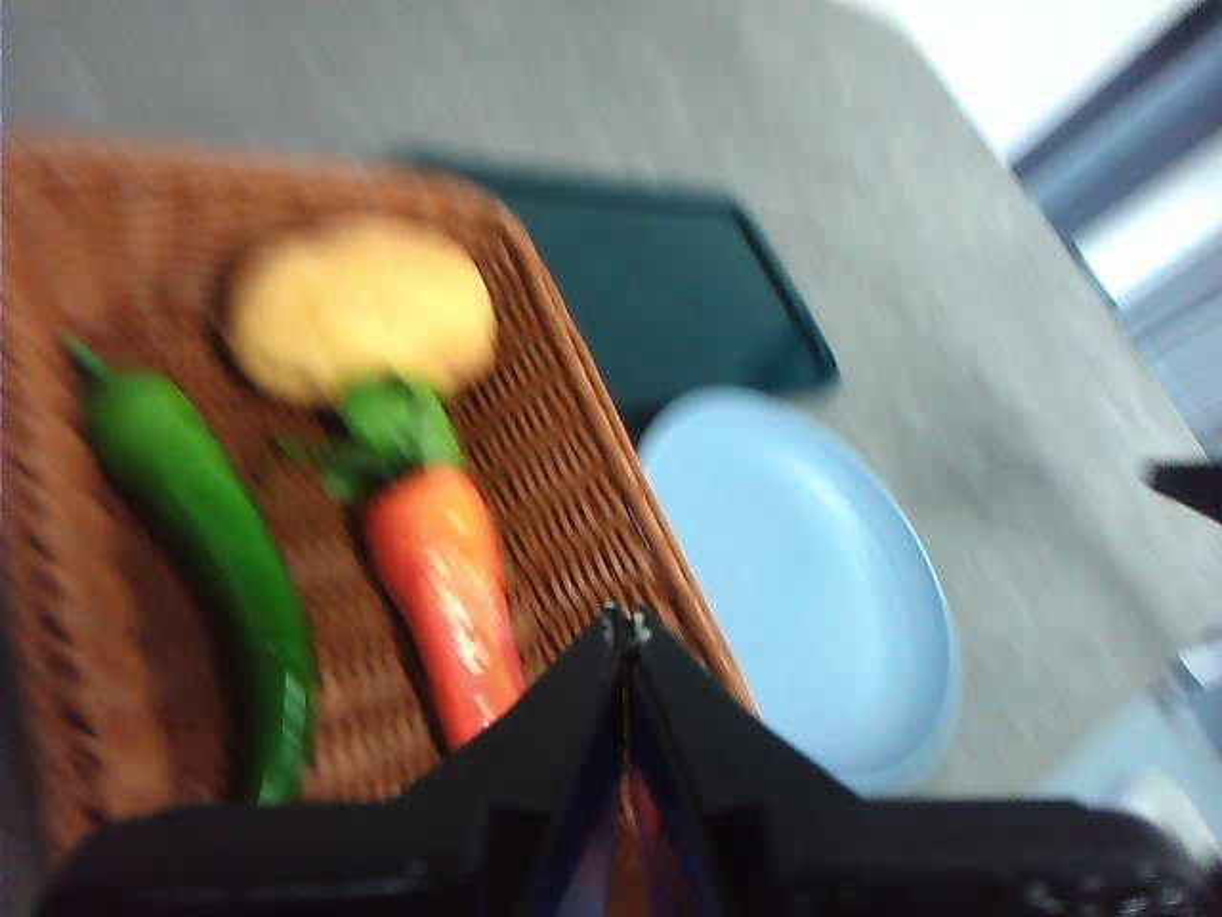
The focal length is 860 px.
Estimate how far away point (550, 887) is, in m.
0.075
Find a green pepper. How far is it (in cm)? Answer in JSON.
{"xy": [193, 516], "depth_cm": 24.9}
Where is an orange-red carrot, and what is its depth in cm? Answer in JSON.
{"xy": [447, 595], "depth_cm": 27.7}
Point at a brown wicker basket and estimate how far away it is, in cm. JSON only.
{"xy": [575, 480], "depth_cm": 33.0}
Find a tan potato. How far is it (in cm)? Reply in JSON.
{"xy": [363, 304], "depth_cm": 28.9}
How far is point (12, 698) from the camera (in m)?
0.238
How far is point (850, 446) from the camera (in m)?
0.538
